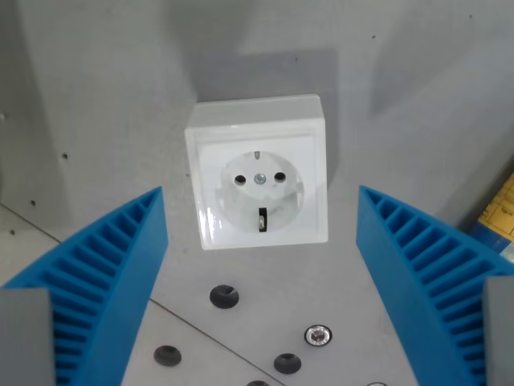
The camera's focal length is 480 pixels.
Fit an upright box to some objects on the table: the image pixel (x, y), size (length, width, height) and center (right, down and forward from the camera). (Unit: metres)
1. white power socket: [258, 166]; [0.060, 0.060, 0.050]; [0.002, -0.013, 0.240] m

